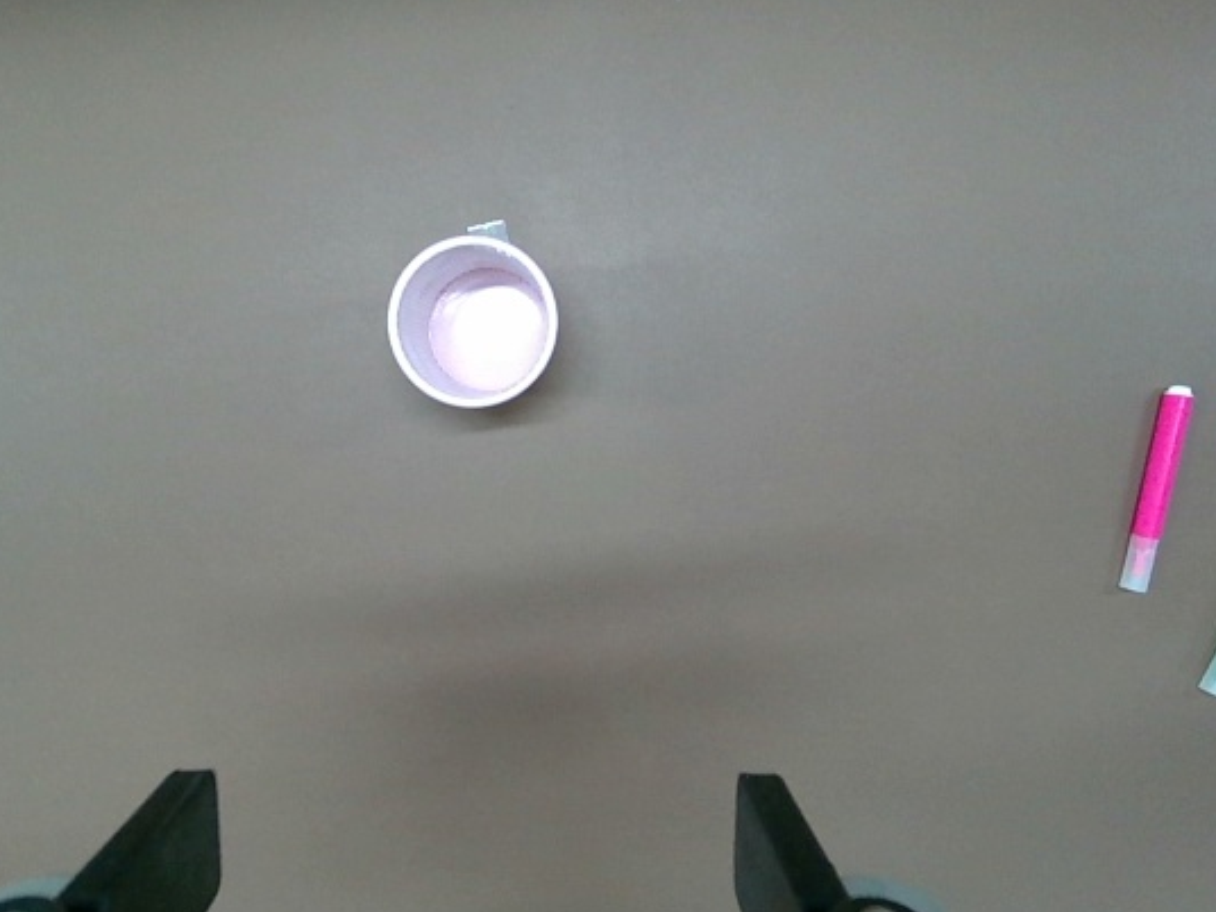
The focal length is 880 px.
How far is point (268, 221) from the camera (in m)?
0.558
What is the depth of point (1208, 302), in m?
0.540
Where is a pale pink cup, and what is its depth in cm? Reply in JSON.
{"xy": [475, 321], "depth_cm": 54.7}
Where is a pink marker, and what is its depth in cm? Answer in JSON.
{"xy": [1158, 491], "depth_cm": 54.1}
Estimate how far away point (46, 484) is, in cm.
57.9
